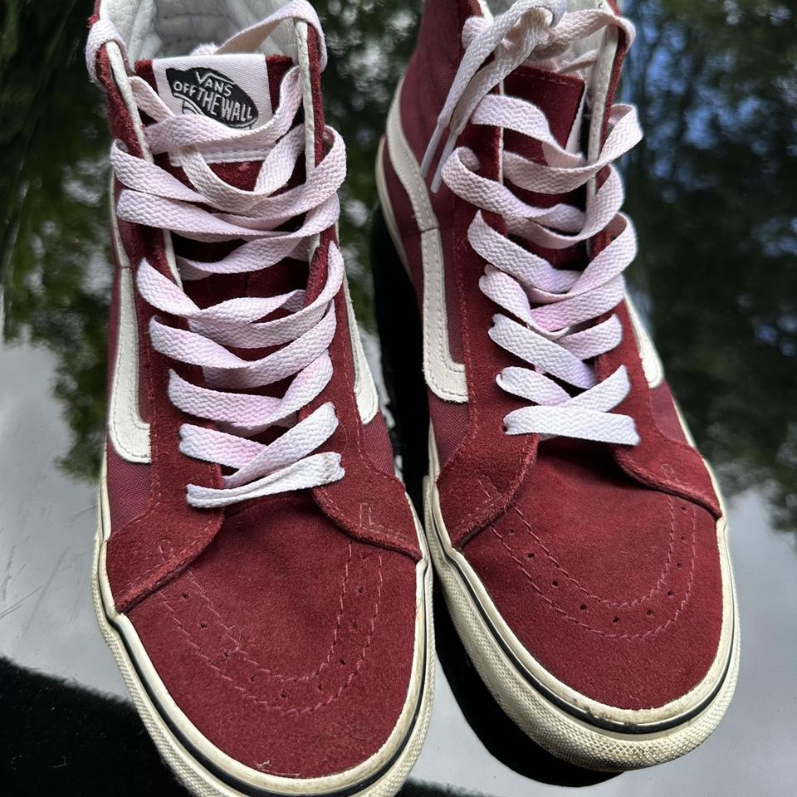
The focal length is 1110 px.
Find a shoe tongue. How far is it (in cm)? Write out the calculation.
Pixel: (227, 163)
Edges: (215, 56), (235, 295)
Apparent size = sqrt((235 - 215)^2 + (295 - 56)^2) = 240 px
Actual size: about 7.5 cm
Distance from the camera = focal length * actual size / apparent size = 1110 * 7.5 / 240 = 34.7 cm
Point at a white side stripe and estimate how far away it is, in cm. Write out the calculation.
Pixel: (433, 270)
Edges: (396, 90), (451, 399)
Apparent size = sqrt((451 - 396)^2 + (399 - 90)^2) = 314 px
Actual size: about 11.2 cm
Distance from the camera = focal length * actual size / apparent size = 1110 * 11.2 / 314 = 39.6 cm
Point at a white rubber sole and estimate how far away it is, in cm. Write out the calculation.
Pixel: (520, 670)
Edges: (381, 142), (640, 765)
Apparent size = sqrt((640 - 381)^2 + (765 - 142)^2) = 675 px
Actual size: about 19.2 cm
Distance from the camera = focal length * actual size / apparent size = 1110 * 19.2 / 675 = 31.6 cm
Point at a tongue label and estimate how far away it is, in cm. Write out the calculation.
Pixel: (217, 87)
Edges: (154, 75), (270, 98)
Apparent size = sqrt((270 - 154)^2 + (98 - 75)^2) = 118 px
Actual size: about 3.7 cm
Distance from the camera = focal length * actual size / apparent size = 1110 * 3.7 / 118 = 34.8 cm
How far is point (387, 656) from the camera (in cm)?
31.0
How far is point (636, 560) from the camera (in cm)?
32.6
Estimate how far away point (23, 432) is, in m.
0.394
